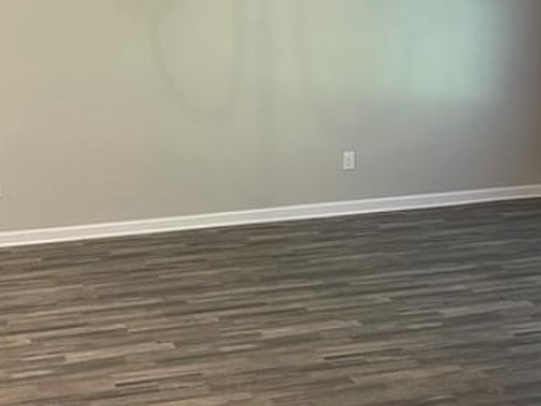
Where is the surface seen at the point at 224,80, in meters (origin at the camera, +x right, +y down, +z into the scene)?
(-0.29, -0.76, 5.78)

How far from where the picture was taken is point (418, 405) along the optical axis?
10.7 ft

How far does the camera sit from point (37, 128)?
18.0 feet

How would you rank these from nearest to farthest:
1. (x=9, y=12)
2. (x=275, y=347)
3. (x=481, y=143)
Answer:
(x=275, y=347) → (x=9, y=12) → (x=481, y=143)

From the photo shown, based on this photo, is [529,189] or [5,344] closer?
[5,344]

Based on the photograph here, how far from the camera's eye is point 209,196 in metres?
5.90

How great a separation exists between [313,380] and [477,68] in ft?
11.3

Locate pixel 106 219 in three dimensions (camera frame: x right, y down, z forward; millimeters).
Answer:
(-1013, 105, 5720)

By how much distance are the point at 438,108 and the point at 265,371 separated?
320 centimetres

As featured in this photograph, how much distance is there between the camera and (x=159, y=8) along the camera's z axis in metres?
5.58

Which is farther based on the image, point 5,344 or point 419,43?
point 419,43

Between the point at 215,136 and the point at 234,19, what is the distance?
2.36ft

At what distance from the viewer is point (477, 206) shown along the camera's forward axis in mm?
6311

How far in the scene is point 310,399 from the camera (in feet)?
10.8

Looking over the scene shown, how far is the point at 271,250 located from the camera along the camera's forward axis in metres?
5.30

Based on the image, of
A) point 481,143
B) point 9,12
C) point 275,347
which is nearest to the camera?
point 275,347

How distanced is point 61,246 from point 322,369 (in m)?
2.46

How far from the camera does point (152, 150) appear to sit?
5.73 m

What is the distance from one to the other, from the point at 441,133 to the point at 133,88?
2.11 metres

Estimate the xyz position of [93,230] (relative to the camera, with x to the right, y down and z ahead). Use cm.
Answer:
(-109, 17, 569)

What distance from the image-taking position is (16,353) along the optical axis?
3778 mm

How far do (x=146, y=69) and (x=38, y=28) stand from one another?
671 millimetres

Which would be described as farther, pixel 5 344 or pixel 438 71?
pixel 438 71
